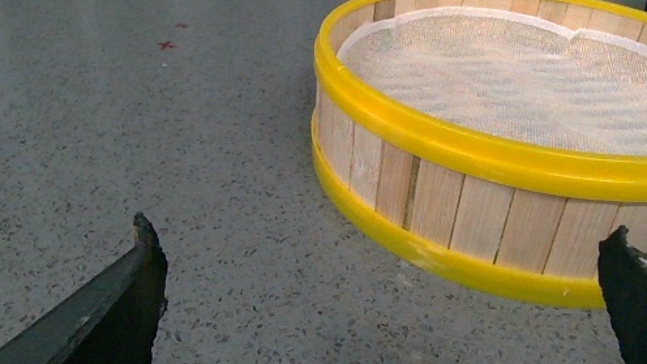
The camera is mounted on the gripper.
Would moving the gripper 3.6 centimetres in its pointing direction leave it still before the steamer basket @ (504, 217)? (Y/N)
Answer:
Y
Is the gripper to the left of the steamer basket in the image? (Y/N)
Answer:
Y
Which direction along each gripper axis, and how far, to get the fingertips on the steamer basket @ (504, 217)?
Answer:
right: 5.4 centimetres; down: 4.6 centimetres; forward: 7.2 centimetres
